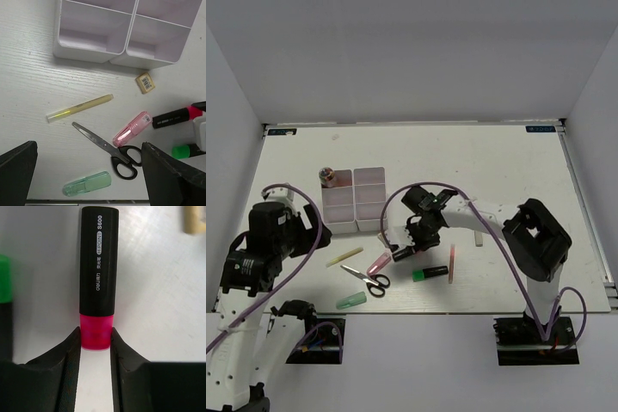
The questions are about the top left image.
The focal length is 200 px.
<question>Along the gripper's pointing direction, would the small eraser @ column 145, row 82 lie beyond a 100 millimeters advance? Format: JSON</question>
<answer>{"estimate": true}</answer>
<question>Current distance from fingertips to the black-handled scissors @ column 106, row 150 (mm)? Format: JSON</question>
<answer>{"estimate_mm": 218}</answer>
<question>how much to nudge the hand left or right for the small eraser @ column 145, row 82
Measure in mm. Format: JSON Use signs: + is right.</question>
<answer>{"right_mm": 95}</answer>
